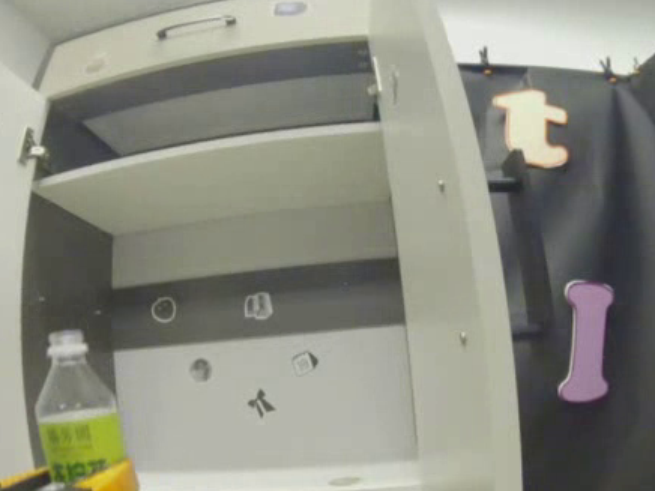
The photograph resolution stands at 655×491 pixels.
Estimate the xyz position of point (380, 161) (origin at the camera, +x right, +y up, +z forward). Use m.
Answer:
(0.068, 0.128, 0.626)

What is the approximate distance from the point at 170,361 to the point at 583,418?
82.2 cm

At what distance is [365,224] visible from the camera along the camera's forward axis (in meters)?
0.783

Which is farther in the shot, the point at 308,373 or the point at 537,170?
the point at 537,170

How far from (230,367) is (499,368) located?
61.0cm

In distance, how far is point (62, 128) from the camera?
2.048 ft

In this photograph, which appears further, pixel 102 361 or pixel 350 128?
pixel 102 361

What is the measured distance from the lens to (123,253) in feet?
2.639

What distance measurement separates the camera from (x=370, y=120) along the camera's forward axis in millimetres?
804

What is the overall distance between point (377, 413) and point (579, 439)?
49.1cm

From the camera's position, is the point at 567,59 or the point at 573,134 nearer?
the point at 573,134

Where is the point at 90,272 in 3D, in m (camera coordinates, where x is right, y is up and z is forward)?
(-0.381, -0.031, 0.713)

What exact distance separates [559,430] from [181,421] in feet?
2.435

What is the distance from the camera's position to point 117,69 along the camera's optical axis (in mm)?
585

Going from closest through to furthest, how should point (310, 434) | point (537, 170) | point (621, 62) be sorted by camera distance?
1. point (310, 434)
2. point (537, 170)
3. point (621, 62)

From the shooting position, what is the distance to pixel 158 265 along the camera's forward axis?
792 millimetres

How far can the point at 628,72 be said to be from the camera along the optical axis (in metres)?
1.208

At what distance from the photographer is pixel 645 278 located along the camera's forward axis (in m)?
0.897

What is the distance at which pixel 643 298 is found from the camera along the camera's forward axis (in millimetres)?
884

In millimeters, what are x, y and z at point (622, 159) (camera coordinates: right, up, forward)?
(714, 284, 1025)

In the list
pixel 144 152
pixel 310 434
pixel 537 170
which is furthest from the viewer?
pixel 537 170

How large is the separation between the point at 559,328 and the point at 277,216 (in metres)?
0.611

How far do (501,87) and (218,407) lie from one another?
1116 mm
